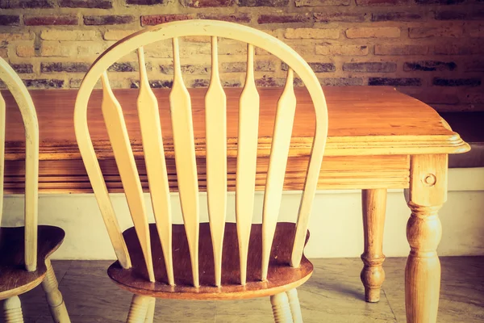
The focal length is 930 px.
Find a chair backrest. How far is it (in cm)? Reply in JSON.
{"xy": [212, 148], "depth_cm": 181.8}
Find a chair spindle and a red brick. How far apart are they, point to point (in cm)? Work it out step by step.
Chair spindle: at (184, 159), depth: about 183.0 cm
Red brick: at (437, 31), depth: about 323.5 cm
Difference in the image plane: about 91.4 cm
Depth difference = 323.5 - 183.0 = 140.5 cm
Distance = sqrt(difference in the image plane^2 + depth difference^2) = sqrt(91.4^2 + 140.5^2) = 167.6 cm
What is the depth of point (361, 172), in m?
2.053
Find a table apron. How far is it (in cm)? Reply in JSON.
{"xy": [295, 174], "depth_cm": 204.4}
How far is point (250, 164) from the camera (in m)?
1.838
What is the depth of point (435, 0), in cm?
320.2
